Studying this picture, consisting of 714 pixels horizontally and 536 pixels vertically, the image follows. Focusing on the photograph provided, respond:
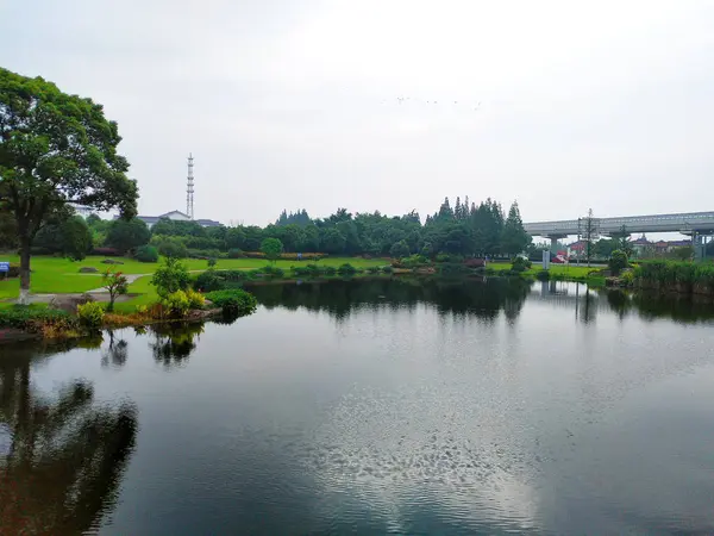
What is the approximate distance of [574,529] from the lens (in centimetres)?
1048

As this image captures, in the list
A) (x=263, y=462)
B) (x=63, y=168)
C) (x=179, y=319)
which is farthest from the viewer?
(x=179, y=319)

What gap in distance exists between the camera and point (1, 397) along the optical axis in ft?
56.5

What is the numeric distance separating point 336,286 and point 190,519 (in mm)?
51817

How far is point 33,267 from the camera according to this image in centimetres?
4816

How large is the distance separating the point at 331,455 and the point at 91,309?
67.1 feet

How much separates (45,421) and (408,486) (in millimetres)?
11082

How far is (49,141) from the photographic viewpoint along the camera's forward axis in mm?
27734

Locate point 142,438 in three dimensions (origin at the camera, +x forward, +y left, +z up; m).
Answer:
(14.38, 6.05, -4.81)

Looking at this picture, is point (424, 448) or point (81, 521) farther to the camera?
point (424, 448)

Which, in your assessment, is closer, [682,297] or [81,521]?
[81,521]

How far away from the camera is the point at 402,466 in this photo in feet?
42.8

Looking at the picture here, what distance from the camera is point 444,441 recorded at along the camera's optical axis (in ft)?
48.0

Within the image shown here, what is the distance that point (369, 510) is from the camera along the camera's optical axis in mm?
10977

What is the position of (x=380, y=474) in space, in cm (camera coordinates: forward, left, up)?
(1255, -57, -507)

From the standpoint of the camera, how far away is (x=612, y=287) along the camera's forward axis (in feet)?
218

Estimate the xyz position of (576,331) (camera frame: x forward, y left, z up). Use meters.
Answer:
(33.28, -14.31, -4.15)

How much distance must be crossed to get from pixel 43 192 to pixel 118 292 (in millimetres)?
8237

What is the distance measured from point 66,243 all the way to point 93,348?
34.0ft

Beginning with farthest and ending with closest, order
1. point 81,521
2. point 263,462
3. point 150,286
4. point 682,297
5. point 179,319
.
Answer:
point 682,297 > point 150,286 > point 179,319 > point 263,462 > point 81,521

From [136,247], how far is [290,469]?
64490 millimetres

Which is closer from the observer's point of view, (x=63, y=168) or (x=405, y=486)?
(x=405, y=486)

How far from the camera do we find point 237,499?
37.0 ft
